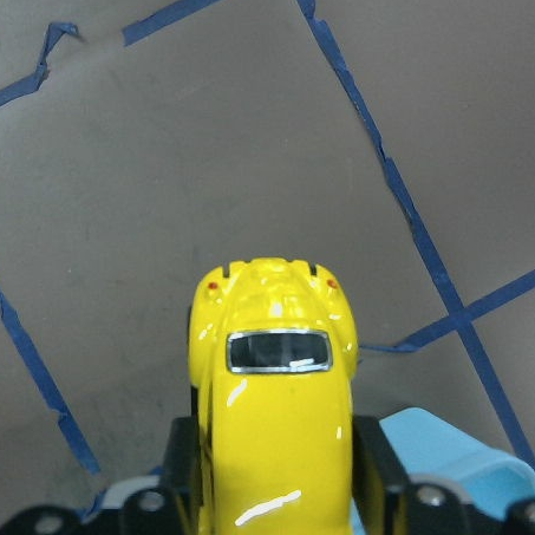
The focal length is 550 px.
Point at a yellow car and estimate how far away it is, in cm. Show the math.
Pixel: (272, 323)
Endpoints: (197, 396), (350, 396)
Apparent span = 350 − 197 = 153 px
Actual span ≈ 4.2 cm
Distance from the camera = focal length × actual span ÷ apparent span = 550 × 4.2 ÷ 153 = 15.1 cm
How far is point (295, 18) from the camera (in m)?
0.319
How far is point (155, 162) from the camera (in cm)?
32.0
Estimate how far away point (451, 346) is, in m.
0.328
